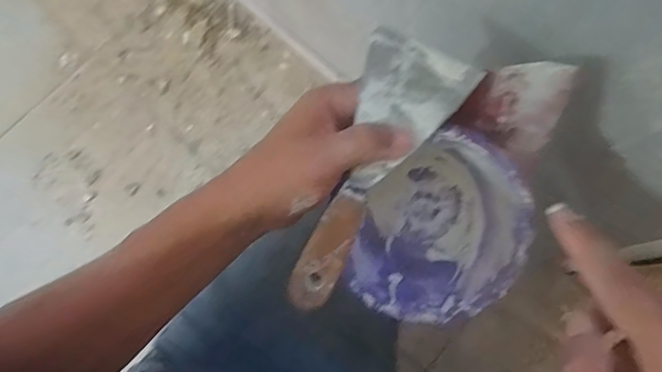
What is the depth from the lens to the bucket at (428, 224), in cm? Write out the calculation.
Opposite edges: (443, 128), (443, 324)
Real size across the line of sight ≈ 13.8 cm
Apparent size = 324 - 128 = 196 px
Focal length ≈ 490 px
Distance = focal length · real size / apparent size = 490 · 13.8 / 196 = 34.5 cm
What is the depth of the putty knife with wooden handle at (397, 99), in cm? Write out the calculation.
Opposite edges: (456, 59), (288, 299)
Real size across the line of sight ≈ 17.8 cm
Apparent size = √((456 - 288)² + (299 - 59)²) = 293 px
Distance = focal length · real size / apparent size = 490 · 17.8 / 293 = 29.8 cm
